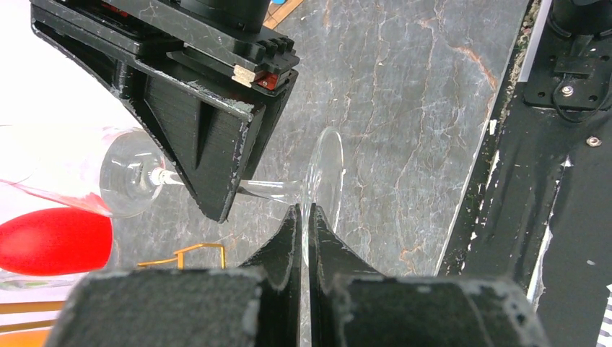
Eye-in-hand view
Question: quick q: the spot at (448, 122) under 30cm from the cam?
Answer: No.

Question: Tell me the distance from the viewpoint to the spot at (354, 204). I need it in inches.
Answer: 16.0in.

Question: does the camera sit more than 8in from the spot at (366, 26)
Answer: Yes.

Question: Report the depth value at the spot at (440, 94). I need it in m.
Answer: 0.378m.

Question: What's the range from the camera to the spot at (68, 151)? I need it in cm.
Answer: 17.7cm.

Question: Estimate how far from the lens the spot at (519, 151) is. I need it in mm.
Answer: 320mm.

